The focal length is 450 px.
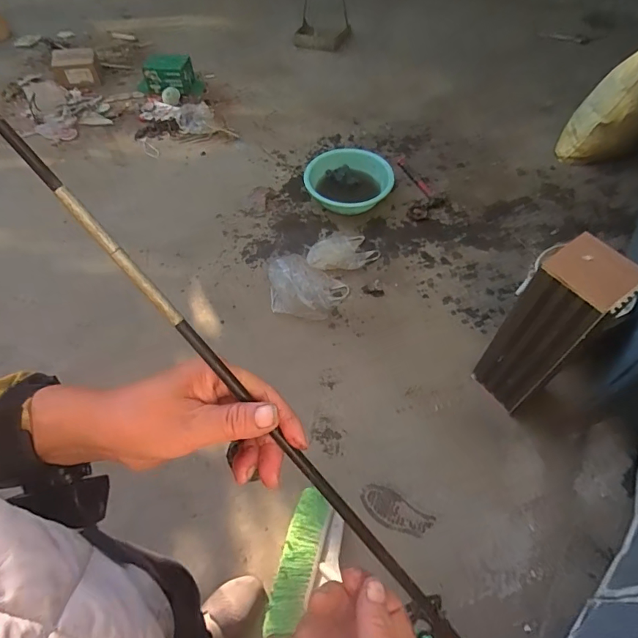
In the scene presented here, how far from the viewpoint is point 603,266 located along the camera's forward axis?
0.91 metres

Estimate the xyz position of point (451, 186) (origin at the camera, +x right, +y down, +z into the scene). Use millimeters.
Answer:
(566, -575, 1913)

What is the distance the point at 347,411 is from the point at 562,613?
2.180 feet

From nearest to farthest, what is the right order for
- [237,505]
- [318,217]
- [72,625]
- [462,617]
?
[72,625] → [462,617] → [237,505] → [318,217]

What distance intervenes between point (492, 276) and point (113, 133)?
202.3 centimetres

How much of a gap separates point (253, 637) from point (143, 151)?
2.08m

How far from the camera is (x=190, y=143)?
2153 millimetres

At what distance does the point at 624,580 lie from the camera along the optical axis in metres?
0.94

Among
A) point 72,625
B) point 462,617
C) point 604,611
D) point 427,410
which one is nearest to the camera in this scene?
point 72,625

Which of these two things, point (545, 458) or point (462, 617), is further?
point (545, 458)

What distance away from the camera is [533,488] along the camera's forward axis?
1202 mm

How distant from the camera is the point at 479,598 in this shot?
1.10 meters

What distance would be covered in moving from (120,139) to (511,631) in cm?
252.5

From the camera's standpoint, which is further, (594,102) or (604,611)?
(594,102)

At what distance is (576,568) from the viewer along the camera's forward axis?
43.80 inches

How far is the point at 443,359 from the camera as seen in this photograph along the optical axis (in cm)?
145.8

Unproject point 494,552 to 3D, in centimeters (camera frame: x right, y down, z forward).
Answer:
(42.3, 56.1, 114.7)

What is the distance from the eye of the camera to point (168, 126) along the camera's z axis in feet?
7.25

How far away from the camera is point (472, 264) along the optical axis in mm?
1673

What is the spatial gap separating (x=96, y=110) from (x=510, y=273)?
2287 millimetres

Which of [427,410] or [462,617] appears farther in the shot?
[427,410]

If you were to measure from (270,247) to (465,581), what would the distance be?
3.974 feet

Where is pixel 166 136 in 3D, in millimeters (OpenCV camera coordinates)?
(-770, -924, 2175)
